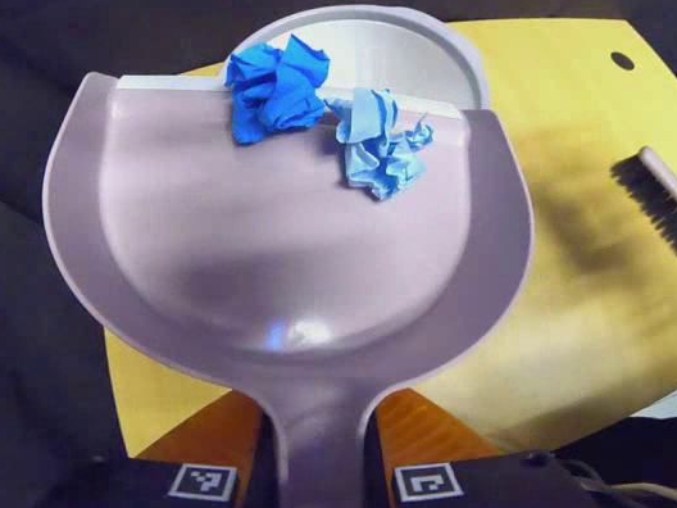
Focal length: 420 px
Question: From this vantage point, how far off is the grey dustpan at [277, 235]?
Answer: 14.5 centimetres.

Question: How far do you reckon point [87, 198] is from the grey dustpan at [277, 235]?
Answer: 7.1 centimetres.

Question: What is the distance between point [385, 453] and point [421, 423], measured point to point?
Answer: 1.8 centimetres.

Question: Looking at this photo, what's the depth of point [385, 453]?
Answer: 9.3 centimetres.

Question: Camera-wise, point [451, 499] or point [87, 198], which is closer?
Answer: Point [451, 499].

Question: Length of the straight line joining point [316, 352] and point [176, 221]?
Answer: 7.2 centimetres.

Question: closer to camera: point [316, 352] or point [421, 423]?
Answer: Point [421, 423].

